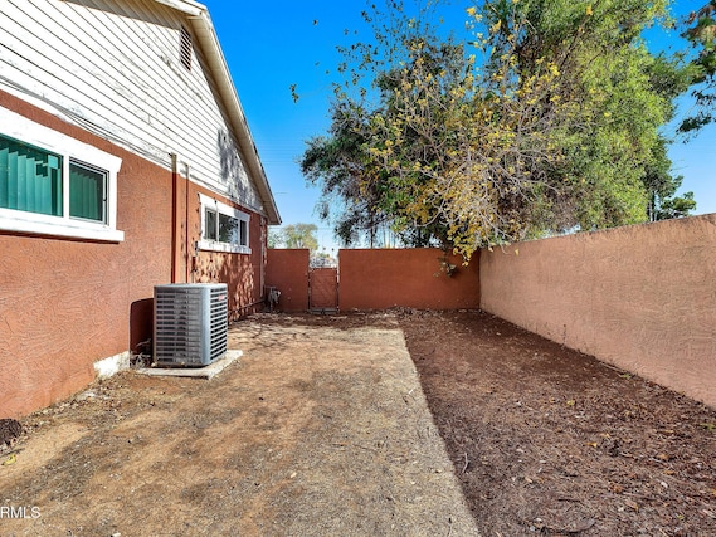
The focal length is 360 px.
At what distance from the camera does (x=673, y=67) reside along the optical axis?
36.0ft

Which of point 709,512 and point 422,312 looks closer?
point 709,512

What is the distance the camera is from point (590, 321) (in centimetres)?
537

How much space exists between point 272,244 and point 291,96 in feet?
75.3

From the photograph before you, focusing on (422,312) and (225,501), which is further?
(422,312)

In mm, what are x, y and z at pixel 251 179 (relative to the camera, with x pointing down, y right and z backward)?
(-2408, -2893, -9792)

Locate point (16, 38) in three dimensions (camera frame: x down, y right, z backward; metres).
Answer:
(-2.01, -2.98, -3.14)

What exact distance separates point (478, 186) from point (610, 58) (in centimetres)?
558

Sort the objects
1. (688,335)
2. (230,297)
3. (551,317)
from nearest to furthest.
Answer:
(688,335) < (551,317) < (230,297)

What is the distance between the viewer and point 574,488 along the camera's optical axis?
7.45ft

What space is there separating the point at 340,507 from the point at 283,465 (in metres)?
0.59

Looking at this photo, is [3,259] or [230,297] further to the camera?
[230,297]

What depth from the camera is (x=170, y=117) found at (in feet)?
18.8

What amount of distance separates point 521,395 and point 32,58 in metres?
5.82

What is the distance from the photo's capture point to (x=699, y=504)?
210 centimetres

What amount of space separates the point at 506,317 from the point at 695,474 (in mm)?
6592

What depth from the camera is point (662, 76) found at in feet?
35.5

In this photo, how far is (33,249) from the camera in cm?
316

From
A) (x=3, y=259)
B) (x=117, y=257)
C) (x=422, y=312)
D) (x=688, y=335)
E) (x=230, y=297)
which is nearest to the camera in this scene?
(x=3, y=259)

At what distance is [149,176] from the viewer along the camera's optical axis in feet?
16.6

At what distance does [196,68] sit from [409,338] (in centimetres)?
646

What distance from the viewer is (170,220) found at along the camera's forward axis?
561cm

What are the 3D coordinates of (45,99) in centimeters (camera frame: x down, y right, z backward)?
(-159, -294, -338)
